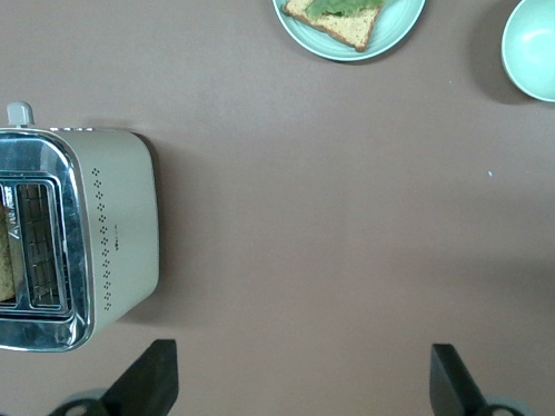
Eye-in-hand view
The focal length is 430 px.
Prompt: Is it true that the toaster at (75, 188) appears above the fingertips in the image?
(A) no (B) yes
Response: B

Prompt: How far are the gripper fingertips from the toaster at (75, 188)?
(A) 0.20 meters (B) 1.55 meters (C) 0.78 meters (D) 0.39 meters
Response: D

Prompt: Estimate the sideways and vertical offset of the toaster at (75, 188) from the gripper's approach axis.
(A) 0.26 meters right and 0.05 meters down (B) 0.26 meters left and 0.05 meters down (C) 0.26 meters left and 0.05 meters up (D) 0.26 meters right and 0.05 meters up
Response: C

